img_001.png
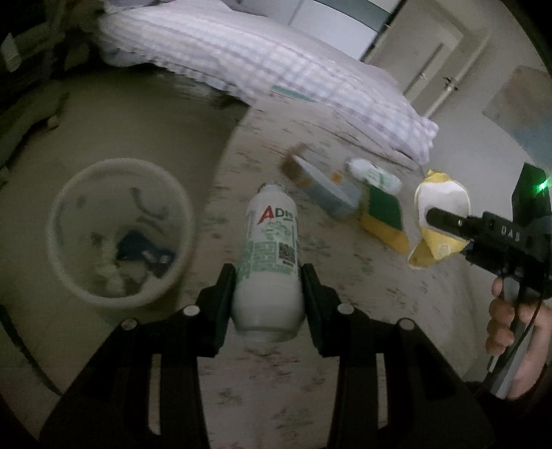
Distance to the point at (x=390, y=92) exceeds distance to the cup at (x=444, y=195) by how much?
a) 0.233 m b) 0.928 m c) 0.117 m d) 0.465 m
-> d)
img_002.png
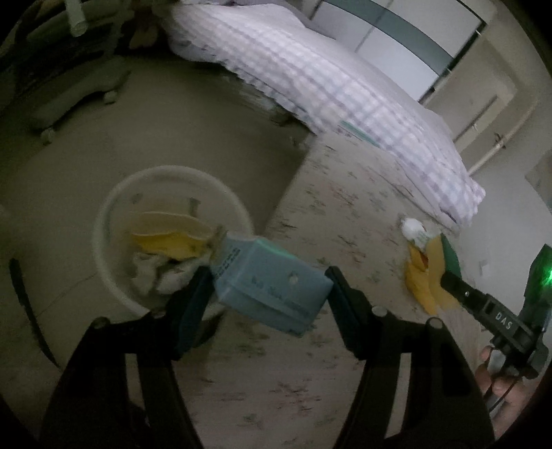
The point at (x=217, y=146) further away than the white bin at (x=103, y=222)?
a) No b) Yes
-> b)
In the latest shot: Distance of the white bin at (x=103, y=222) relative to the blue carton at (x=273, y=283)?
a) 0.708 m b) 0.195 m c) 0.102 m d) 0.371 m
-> b)
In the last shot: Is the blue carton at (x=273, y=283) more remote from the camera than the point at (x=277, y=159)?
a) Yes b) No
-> b)
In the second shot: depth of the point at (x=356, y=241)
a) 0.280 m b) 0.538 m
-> a)
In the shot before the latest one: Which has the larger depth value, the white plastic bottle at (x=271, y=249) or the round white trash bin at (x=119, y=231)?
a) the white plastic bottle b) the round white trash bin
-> b)
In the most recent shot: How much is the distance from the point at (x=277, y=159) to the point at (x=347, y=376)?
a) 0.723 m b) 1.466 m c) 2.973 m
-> a)
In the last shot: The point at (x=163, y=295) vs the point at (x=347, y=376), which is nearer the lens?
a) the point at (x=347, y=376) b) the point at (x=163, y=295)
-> a)
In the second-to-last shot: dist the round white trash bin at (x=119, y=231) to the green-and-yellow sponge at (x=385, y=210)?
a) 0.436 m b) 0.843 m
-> a)
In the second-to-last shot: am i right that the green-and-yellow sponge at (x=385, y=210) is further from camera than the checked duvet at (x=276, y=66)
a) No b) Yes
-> a)
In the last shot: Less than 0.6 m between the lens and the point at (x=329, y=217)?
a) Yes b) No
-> a)
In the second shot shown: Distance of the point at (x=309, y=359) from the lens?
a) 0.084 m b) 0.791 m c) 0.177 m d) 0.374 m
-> c)
